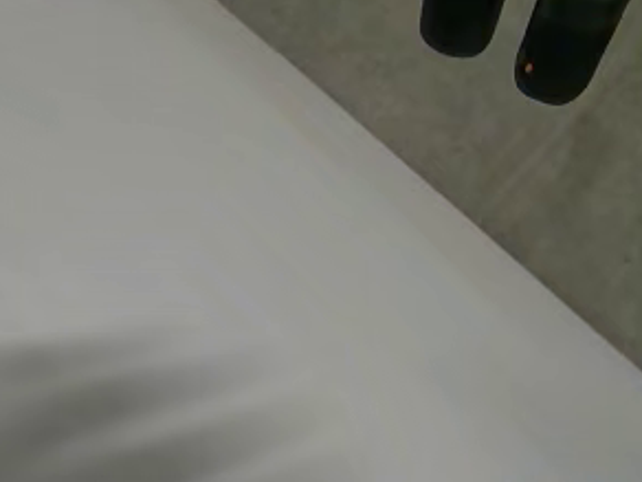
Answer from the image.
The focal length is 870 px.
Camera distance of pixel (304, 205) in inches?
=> The depth is 19.5 in.
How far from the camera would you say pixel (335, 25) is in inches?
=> Depth: 32.1 in.
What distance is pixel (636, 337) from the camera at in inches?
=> Roughly 27.4 in.
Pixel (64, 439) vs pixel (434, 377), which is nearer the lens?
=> Pixel (64, 439), it seems.
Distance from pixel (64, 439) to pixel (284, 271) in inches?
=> It's about 7.4 in.
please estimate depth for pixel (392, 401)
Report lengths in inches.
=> The camera is 14.2 in from pixel (392, 401).
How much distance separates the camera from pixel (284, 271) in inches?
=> It's 15.7 in away.
